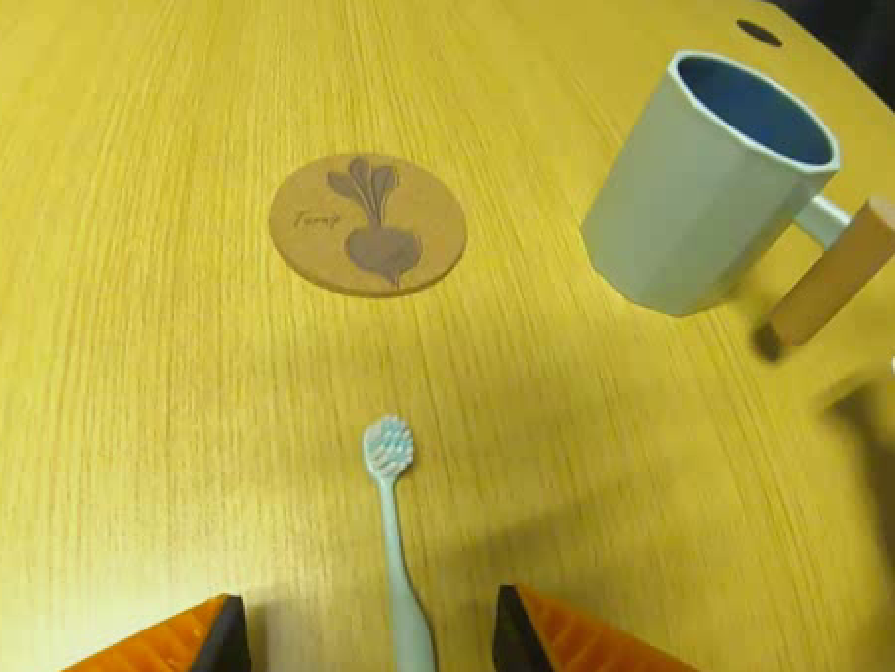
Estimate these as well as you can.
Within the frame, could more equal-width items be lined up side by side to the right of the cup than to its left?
no
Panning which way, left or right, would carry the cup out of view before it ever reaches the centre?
left
